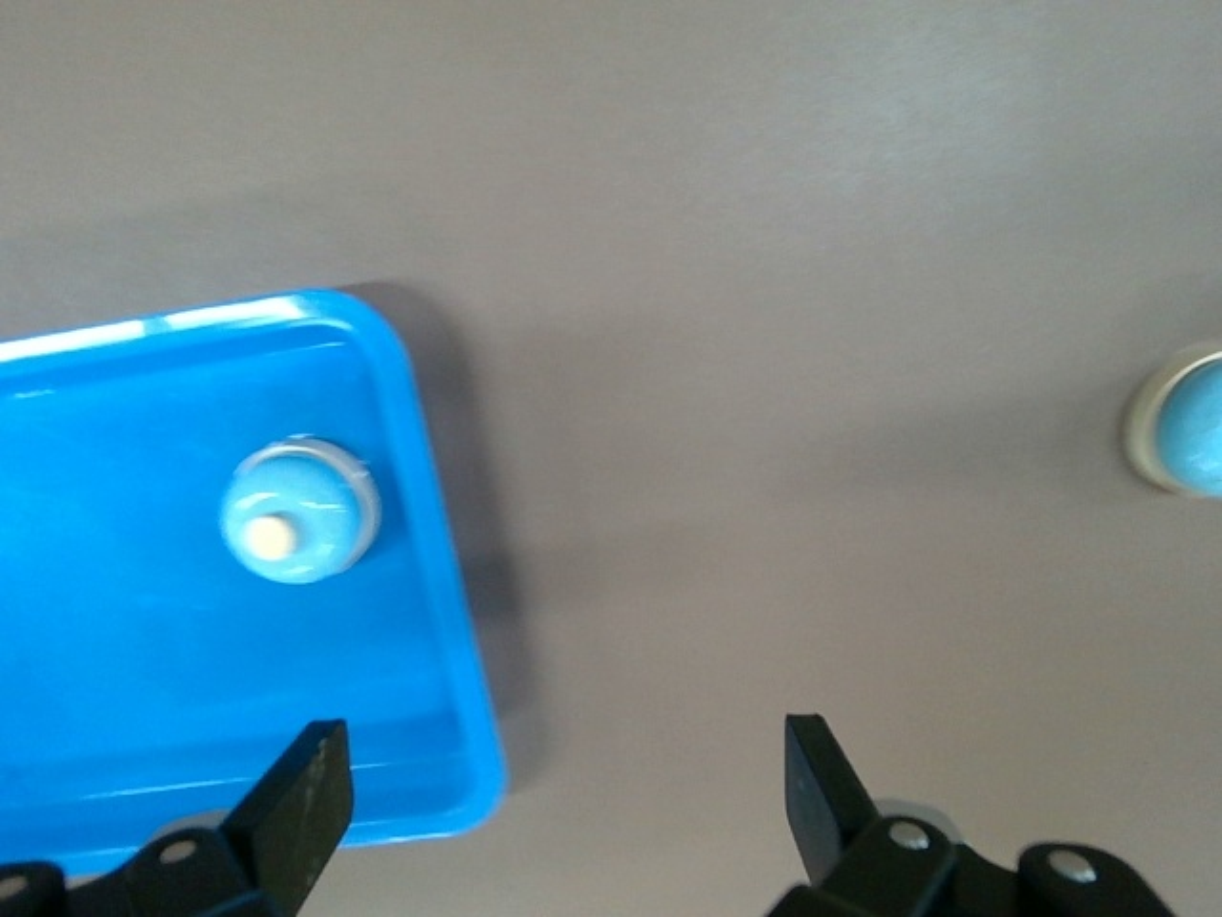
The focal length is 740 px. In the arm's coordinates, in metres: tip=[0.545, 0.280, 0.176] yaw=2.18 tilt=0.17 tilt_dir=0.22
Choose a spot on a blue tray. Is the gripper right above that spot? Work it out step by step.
Blue tray: pixel (113, 631)
Spot straight below the gripper: (612, 486)
Error right in the image ≈ -0.250 m
Error up in the image ≈ -0.075 m
Image right, in the arm's axes = (cos(yaw), sin(yaw)) = (cos(2.18), sin(2.18)) = (-0.572, 0.820)
Image up, in the arm's axes = (-sin(yaw), cos(yaw)) = (-0.820, -0.572)
Move = error right × image right + error up × image up = -0.250 × (-0.572, 0.820) + (-0.075) × (-0.820, -0.572) = (0.204, -0.162) m
Goal = tip + move = (0.545, 0.280) + (0.204, -0.162) = (0.749, 0.118) m
Length of the move = √(0.204² + (-0.162)²) = 0.260 m
Lined up (within 0.02 m)? 0.260 ≥ 0.02, so no
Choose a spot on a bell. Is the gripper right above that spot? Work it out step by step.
Bell: pixel (296, 514)
Spot straight below the gripper: (612, 486)
Error right in the image ≈ -0.129 m
Error up in the image ≈ 0.000 m
Image right, in the arm's axes = (cos(yaw), sin(yaw)) = (cos(2.18), sin(2.18)) = (-0.572, 0.820)
Image up, in the arm's axes = (-sin(yaw), cos(yaw)) = (-0.820, -0.572)
Move = error right × image right + error up × image up = -0.129 × (-0.572, 0.820) + 0.000 × (-0.820, -0.572) = (0.074, -0.106) m
Goal = tip + move = (0.545, 0.280) + (0.074, -0.106) = (0.619, 0.174) m
Length of the move = √(0.074² + (-0.106)²) = 0.129 m
Lined up (within 0.02 m)? 0.129 ≥ 0.02, so no
